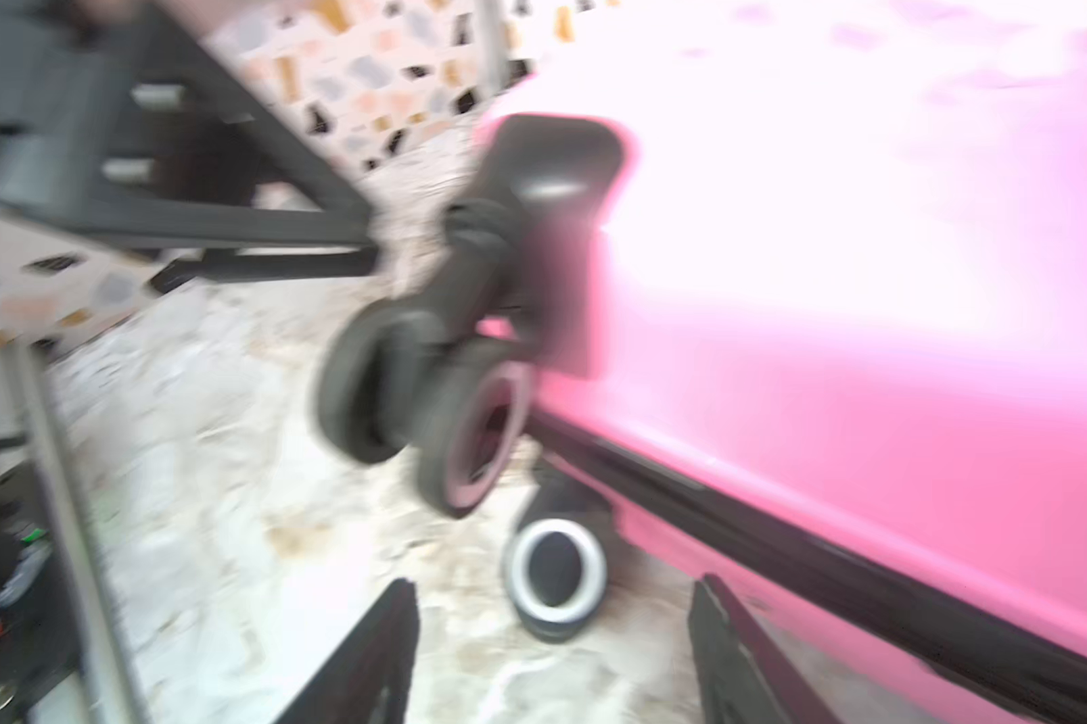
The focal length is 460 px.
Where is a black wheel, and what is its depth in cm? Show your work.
Position in the image: (561, 545)
Endpoints: (502, 577), (610, 577)
Apparent size = 610 - 502 = 108 px
True size ≈ 5.5 cm
Distance = focal length * true size / apparent size = 460 * 5.5 / 108 = 23.4 cm
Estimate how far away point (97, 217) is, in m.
0.12
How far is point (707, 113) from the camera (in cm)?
14.3
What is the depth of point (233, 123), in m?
0.14
